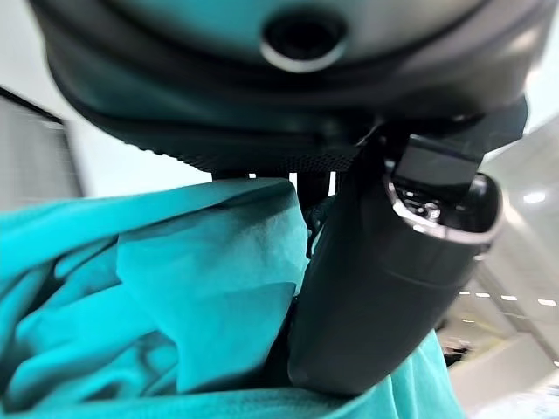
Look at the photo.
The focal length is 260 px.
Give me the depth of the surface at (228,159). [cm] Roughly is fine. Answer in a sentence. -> In this image, the depth of the surface at (228,159) is roughly 8 cm.
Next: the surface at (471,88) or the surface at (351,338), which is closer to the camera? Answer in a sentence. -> The surface at (471,88) and the surface at (351,338) differ in depth, and the closer of them is the surface at (471,88).
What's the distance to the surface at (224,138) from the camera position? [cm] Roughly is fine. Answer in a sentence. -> The distance from the camera to the surface at (224,138) is 7 cm.
